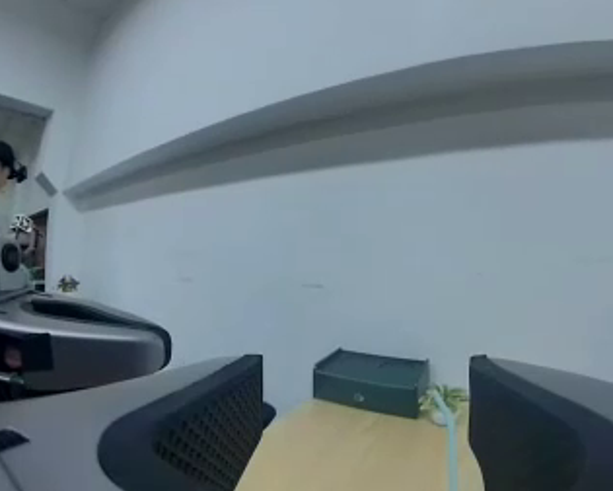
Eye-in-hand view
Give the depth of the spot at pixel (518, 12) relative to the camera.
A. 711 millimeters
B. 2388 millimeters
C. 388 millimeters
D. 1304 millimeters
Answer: C. 388 millimeters
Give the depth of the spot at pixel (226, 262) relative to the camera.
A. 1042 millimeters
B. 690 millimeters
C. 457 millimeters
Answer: A. 1042 millimeters
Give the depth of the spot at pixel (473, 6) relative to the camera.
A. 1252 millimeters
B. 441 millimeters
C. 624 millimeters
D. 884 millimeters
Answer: B. 441 millimeters
